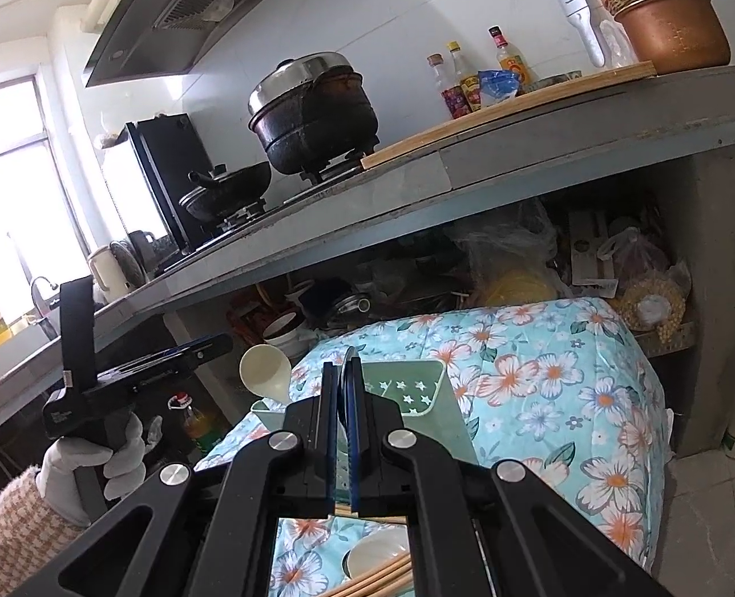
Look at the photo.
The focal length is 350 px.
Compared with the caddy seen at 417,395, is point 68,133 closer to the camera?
No

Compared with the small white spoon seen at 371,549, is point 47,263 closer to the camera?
No

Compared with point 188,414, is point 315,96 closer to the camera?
Yes

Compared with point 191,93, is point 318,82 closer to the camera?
Yes

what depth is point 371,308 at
Depth: 0.930 m.

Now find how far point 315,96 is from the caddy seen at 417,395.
Approximately 0.598 m.

